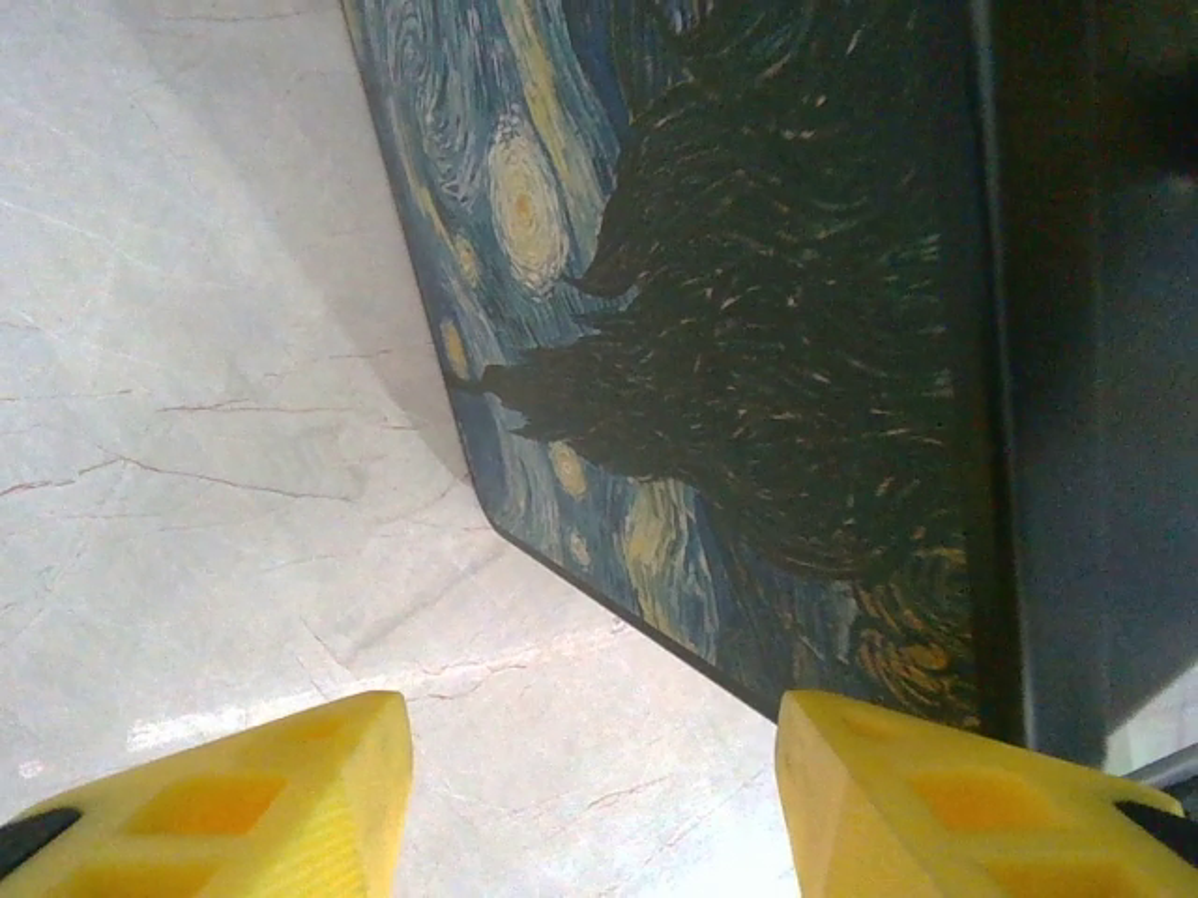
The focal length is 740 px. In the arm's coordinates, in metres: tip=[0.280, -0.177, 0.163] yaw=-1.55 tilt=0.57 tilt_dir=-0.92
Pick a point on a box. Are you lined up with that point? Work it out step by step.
Box: at (747, 376)
Where the gripper would land: (367, 513)
Gap right in the picture ≈ 0.023 m
Gap up in the picture ≈ 0.045 m
Picture right, in the arm's axes = (cos(yaw), sin(yaw)) = (cos(-1.55), sin(-1.55)) = (0.021, -1.000)
Picture up, in the arm's axes = (-sin(yaw), cos(yaw)) = (1.000, 0.021)
Move = gap right × picture right + gap up × picture up = 0.023 × (0.021, -1.000) + 0.045 × (1.000, 0.021) = (0.045, -0.022) m
New position = tip + move = (0.280, -0.177) + (0.045, -0.022) = (0.325, -0.199) m
Length of the move = √(0.045² + (-0.022)²) = 0.050 m
Lined up (within 0.02 m)? 0.050 ≥ 0.02, so no
